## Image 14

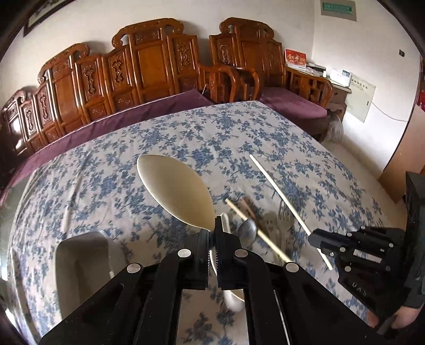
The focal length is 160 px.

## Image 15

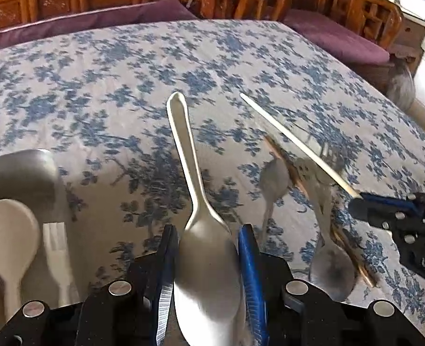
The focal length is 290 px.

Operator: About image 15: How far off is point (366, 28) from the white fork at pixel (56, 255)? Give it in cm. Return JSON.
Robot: {"value_cm": 151.8}
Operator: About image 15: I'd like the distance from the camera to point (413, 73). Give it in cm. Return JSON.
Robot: {"value_cm": 143.9}
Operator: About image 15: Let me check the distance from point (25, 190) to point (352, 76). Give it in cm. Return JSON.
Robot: {"value_cm": 58.1}
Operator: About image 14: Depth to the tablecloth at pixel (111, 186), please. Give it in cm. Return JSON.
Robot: {"value_cm": 31.7}
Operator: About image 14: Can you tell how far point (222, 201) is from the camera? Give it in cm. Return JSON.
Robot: {"value_cm": 28.8}
